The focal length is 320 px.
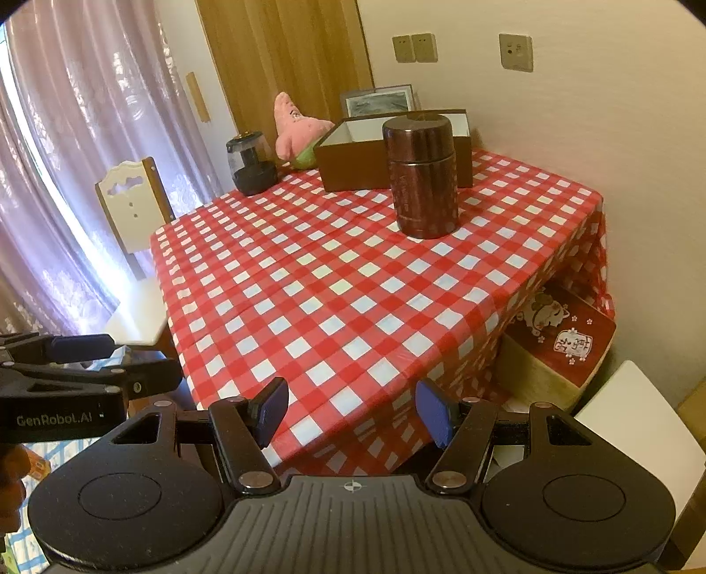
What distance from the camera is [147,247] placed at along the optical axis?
1.207 metres

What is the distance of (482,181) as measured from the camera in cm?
65.3

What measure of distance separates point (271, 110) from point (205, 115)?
396 mm

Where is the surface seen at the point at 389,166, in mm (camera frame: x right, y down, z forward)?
(61, -224, 497)

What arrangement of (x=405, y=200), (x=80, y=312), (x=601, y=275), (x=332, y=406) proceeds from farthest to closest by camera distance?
(x=80, y=312) → (x=601, y=275) → (x=405, y=200) → (x=332, y=406)

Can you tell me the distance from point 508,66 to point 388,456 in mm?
854

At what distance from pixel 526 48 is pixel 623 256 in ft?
1.722

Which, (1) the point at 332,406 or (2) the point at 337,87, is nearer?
(1) the point at 332,406

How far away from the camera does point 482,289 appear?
429mm

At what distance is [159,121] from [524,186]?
1598mm

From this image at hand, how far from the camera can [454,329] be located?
39.4cm

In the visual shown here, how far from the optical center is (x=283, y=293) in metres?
0.514

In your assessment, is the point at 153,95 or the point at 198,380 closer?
the point at 198,380

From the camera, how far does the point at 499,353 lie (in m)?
0.692

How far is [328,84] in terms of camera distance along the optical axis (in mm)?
884

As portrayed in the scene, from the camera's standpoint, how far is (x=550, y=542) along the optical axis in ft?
0.116

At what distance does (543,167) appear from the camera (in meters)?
0.656

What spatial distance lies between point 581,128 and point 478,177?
0.923ft

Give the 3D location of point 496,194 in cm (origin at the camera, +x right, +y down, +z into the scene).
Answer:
(29.7, -22.7, 60.6)

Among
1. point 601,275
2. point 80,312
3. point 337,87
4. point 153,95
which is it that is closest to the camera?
point 601,275

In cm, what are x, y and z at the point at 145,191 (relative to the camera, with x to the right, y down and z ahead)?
(-78.7, -43.5, 103.5)

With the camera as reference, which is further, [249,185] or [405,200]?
[249,185]

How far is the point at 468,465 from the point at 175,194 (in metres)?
1.844
